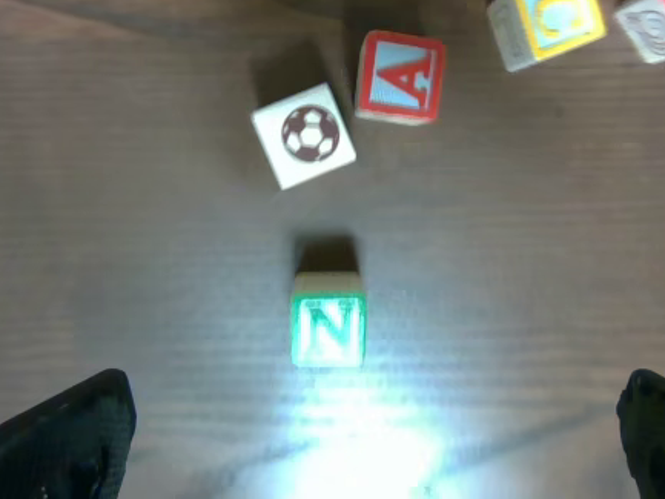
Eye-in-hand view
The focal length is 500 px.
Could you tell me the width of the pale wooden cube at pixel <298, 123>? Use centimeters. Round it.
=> 3
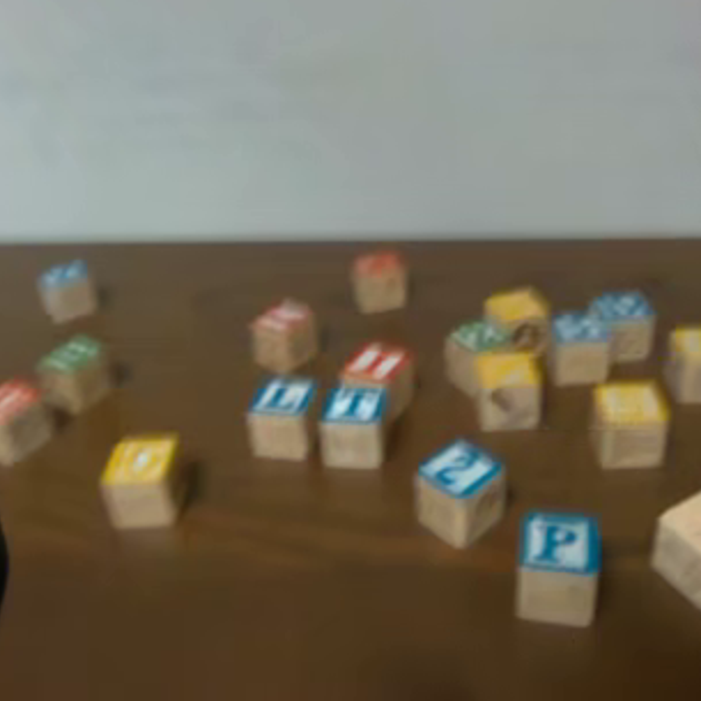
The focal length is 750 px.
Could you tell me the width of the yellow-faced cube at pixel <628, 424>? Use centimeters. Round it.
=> 3
